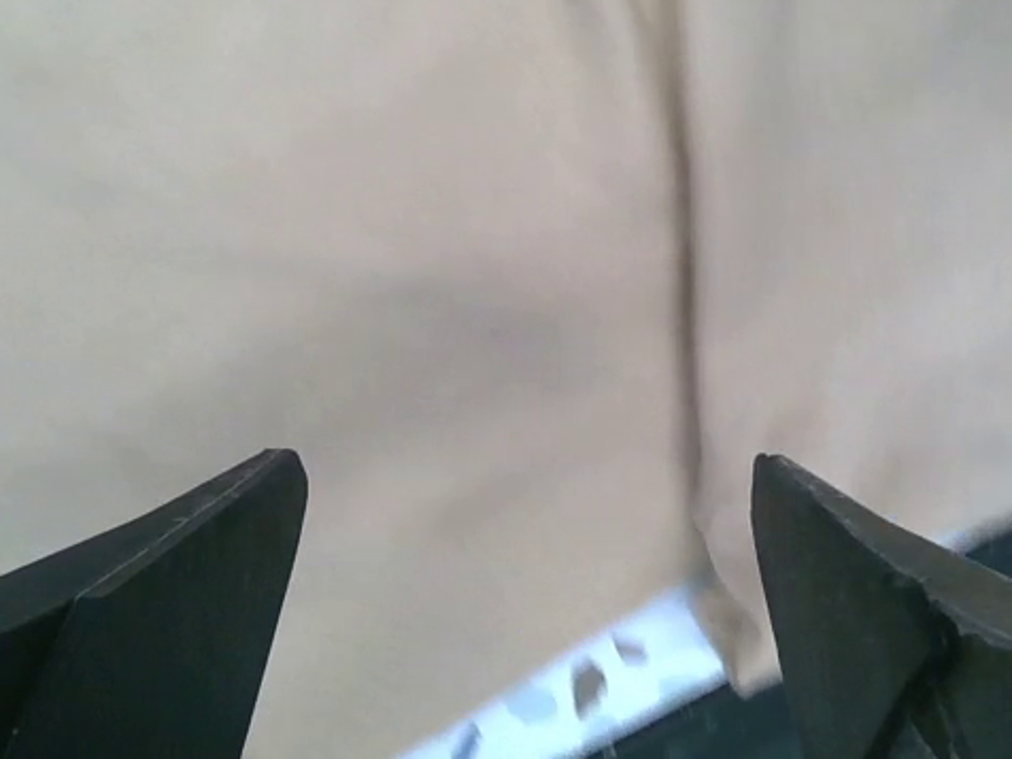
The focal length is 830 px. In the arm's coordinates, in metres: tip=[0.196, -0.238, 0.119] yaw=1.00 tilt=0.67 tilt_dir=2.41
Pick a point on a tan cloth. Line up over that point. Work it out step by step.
Tan cloth: pixel (305, 135)
Spot straight below the gripper: (491, 347)
Gap right in the picture ≈ -0.054 m
Gap up in the picture ≈ 0.064 m
Picture right, in the arm's axes = (cos(yaw), sin(yaw)) = (cos(1.00), sin(1.00)) = (0.540, 0.841)
Picture up, in the arm's axes = (-sin(yaw), cos(yaw)) = (-0.841, 0.540)
Move = gap right * picture right + gap up * picture up = -0.054 * (0.540, 0.841) + 0.064 * (-0.841, 0.540) = (-0.083, -0.011) m
New position = tip + move = (0.196, -0.238) + (-0.083, -0.011) = (0.113, -0.249) m
Length of the move = sqrt((-0.083)^2 + (-0.011)^2) = 0.084 m
Already lined up (within 0.02 m)? 0.084 >= 0.02, so no
